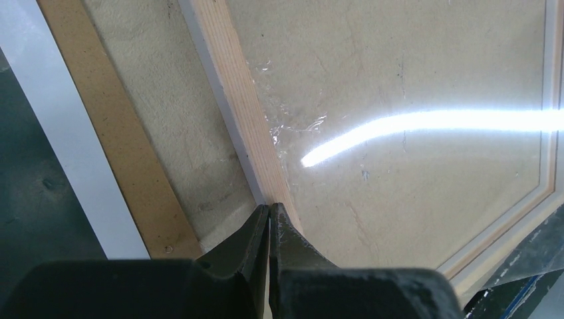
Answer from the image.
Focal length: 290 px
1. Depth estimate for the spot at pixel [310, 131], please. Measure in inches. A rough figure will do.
7 inches
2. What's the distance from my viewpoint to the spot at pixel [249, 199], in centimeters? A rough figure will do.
16 centimeters
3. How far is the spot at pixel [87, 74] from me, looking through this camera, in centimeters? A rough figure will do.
12 centimeters
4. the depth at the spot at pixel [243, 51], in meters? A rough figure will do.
0.14 meters
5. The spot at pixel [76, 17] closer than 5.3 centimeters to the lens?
no
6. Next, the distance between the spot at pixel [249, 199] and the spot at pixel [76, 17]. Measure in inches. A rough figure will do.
4 inches
